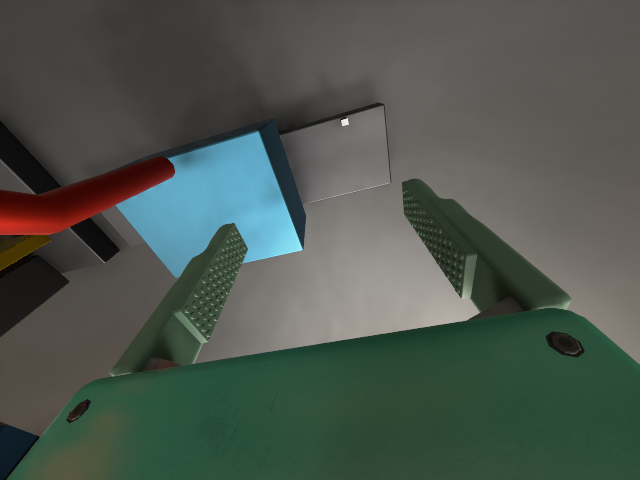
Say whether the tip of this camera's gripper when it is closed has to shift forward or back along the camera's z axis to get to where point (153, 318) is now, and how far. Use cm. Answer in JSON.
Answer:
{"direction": "back", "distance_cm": 5.8}

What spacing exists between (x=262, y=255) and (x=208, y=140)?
0.109 metres

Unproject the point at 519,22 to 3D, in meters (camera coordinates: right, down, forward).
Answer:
(0.173, -0.189, 0.200)

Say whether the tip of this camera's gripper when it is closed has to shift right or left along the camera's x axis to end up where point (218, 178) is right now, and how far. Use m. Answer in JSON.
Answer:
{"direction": "left", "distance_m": 0.078}

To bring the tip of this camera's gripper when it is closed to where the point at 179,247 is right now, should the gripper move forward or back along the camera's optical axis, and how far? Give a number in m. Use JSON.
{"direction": "forward", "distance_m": 0.071}

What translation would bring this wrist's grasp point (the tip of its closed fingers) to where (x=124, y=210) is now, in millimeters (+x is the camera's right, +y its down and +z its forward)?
(-164, -11, 49)

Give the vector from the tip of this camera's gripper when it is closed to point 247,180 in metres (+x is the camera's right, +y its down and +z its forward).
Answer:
(-0.056, -0.033, 0.036)

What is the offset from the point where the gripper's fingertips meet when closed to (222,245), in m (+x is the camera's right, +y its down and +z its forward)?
(-0.053, 0.017, -0.018)

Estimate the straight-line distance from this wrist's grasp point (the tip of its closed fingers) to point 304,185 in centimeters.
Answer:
12.2

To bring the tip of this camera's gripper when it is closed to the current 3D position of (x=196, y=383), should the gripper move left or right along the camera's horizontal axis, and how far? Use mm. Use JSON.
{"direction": "left", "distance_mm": 25}

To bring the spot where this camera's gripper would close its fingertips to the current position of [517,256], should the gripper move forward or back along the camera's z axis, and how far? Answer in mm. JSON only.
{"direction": "back", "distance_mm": 77}

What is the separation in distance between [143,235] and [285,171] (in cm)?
14.1

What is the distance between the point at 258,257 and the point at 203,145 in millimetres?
106

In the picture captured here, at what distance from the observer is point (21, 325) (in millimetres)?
422

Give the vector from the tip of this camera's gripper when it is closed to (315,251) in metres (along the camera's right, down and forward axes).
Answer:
(-0.006, 0.030, 0.190)

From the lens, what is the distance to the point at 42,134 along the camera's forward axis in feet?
0.804

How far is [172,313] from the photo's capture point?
0.294 feet

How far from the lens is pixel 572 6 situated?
195 millimetres

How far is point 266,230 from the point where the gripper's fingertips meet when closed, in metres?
0.078

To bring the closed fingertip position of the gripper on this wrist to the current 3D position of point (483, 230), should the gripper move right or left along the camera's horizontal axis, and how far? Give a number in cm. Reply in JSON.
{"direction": "right", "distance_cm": 5.9}
